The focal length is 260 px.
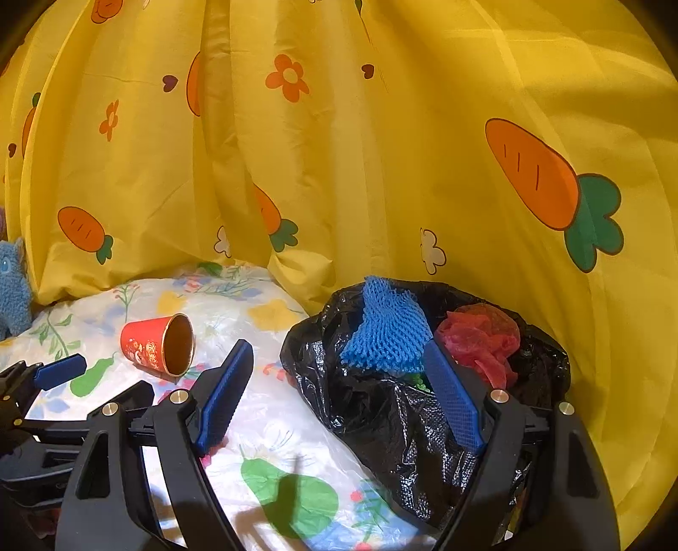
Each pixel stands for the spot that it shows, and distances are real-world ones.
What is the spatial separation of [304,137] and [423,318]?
303 mm

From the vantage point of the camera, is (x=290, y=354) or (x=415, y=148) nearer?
(x=290, y=354)

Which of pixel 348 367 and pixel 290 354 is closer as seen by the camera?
pixel 348 367

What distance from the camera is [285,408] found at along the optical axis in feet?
0.731

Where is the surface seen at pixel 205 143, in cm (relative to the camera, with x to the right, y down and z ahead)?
(-22.4, -22.6, 36.3)

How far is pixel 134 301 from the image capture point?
0.354 m

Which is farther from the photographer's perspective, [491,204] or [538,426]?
[491,204]

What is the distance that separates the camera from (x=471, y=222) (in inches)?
11.40

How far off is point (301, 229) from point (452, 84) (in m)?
0.304

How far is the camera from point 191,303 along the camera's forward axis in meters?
0.371

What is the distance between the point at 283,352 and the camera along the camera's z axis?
26.0 cm

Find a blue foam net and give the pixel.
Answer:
(388, 335)

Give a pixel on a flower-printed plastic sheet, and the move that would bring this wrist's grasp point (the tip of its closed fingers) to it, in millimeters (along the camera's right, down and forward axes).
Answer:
(276, 424), offset (-56, 97, 77)

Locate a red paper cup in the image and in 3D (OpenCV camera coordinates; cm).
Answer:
(157, 343), at (-19.2, 7.2, 22.6)

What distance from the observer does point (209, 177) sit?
402mm

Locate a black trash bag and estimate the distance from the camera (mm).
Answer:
(382, 416), 170 mm

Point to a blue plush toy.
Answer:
(13,288)

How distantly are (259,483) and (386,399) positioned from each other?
0.120 m

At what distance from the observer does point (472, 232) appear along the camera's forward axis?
11.54 inches

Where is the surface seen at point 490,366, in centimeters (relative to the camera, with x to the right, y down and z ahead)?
(11.7, 6.8, 16.7)

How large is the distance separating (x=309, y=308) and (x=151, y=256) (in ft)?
1.043

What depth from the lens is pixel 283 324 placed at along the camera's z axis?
355 mm
